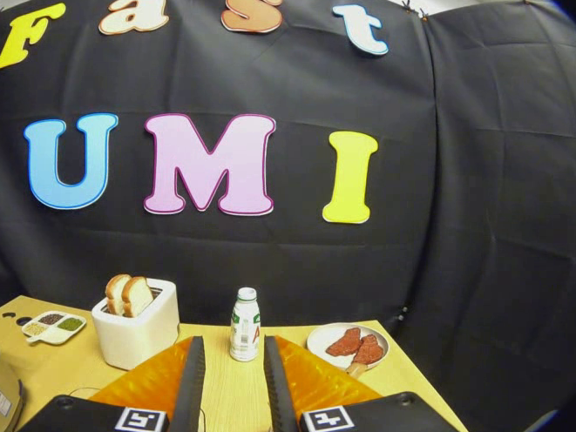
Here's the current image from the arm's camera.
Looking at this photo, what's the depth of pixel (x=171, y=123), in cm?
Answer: about 67 centimetres
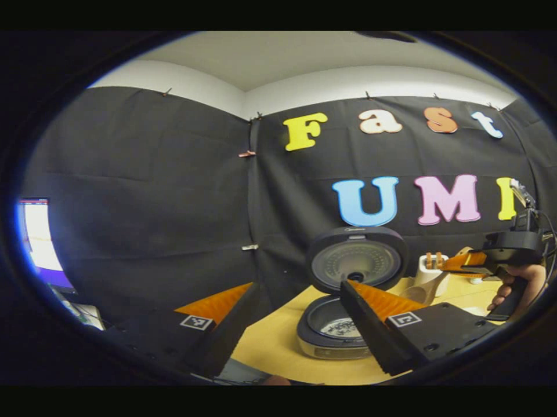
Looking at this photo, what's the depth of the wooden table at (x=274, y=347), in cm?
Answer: about 41 centimetres
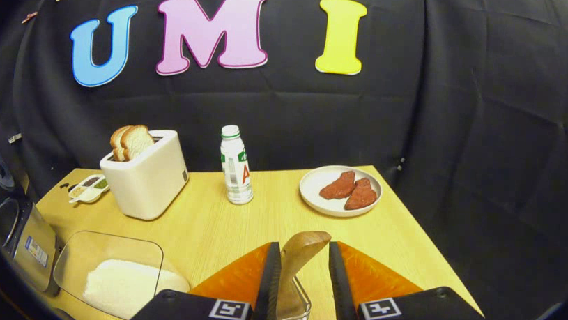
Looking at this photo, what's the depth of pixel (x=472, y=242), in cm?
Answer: about 51 centimetres
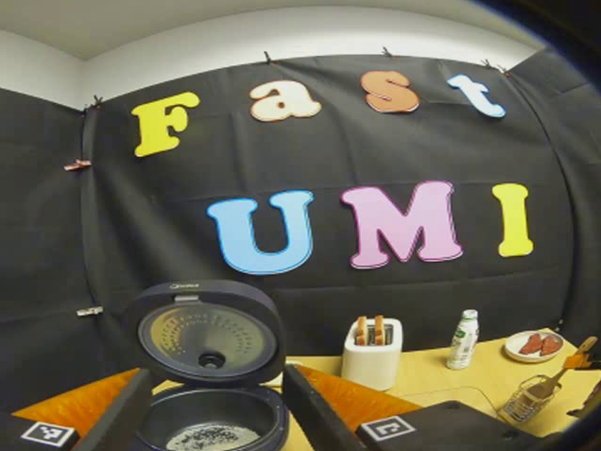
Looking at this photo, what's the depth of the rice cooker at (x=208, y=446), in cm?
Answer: about 35 centimetres
